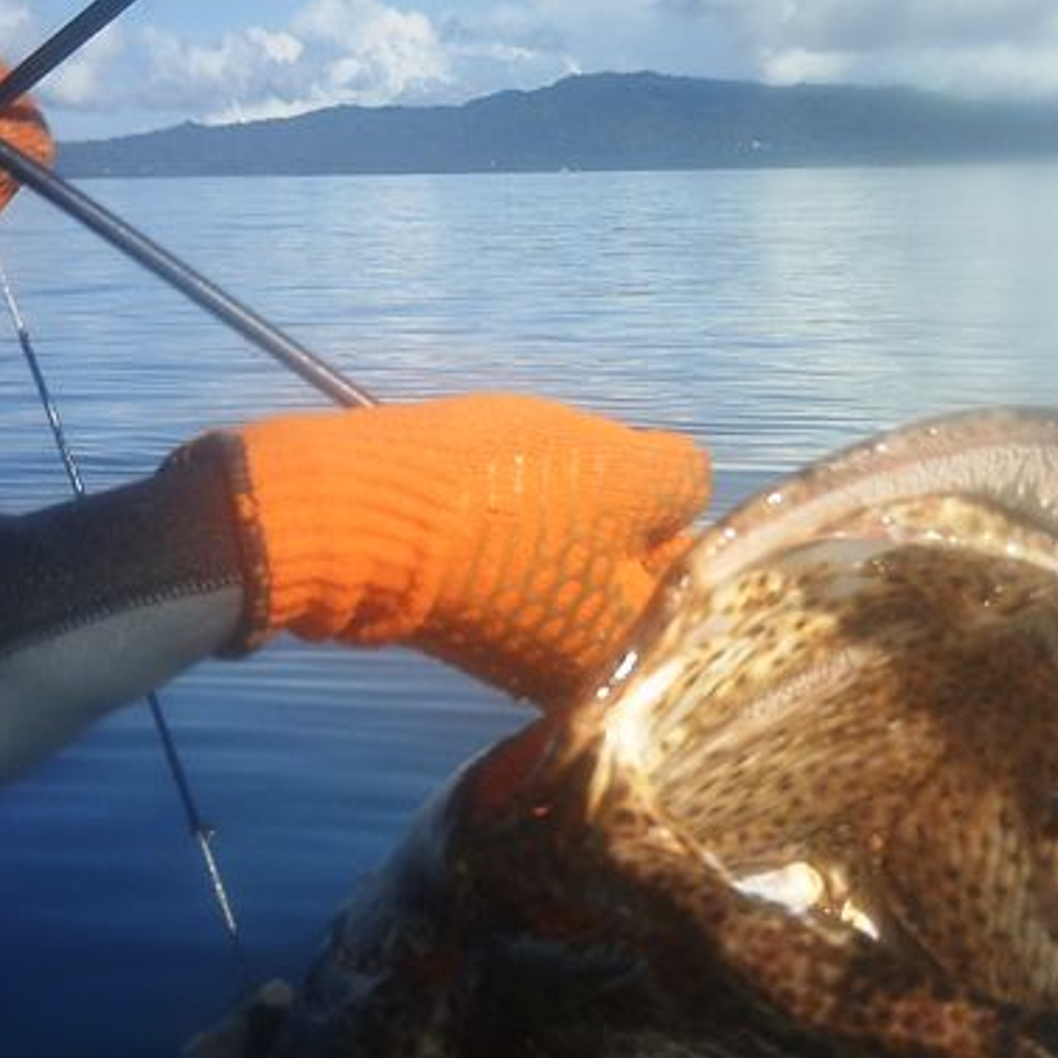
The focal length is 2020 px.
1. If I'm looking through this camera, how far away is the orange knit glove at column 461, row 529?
640 millimeters
